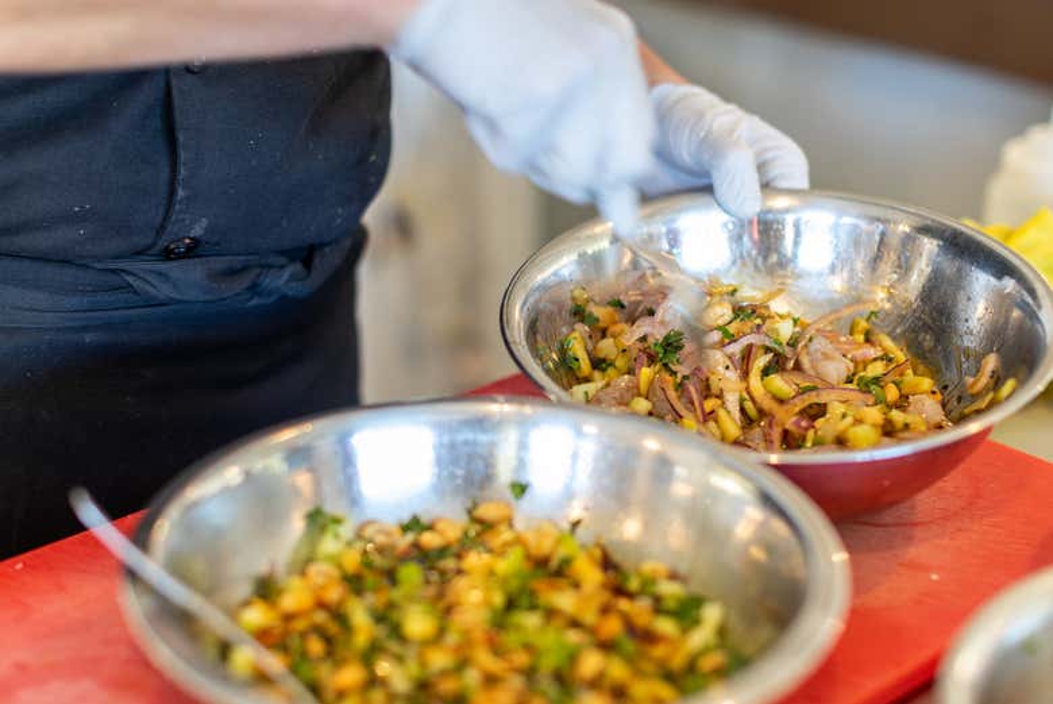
Guess how far the ceviche at (760, 370) is from the lens. Reply in plain English. Roughly 101.5 centimetres from the viewpoint.
Find the real distance, not the image one, between the white latex glove at (720, 150) and the ceviche at (760, 370). Reply in plain English. It comes to 14.3 centimetres.
What's the spatial distance between pixel (207, 427) and pixel (925, 508)? Reply in plain English. Straight line: 44.0 centimetres.
Based on this photo, what's the distance between pixel (263, 183) and pixel (81, 314)? Reply in plain English. Around 12.6 centimetres, point to point.
depth from camera for pixel (207, 427)
Reply in plain English. Roughly 115.9 centimetres.
The white latex glove at (720, 150) — depth? Reply in plain English. 108.5 centimetres, roughly.
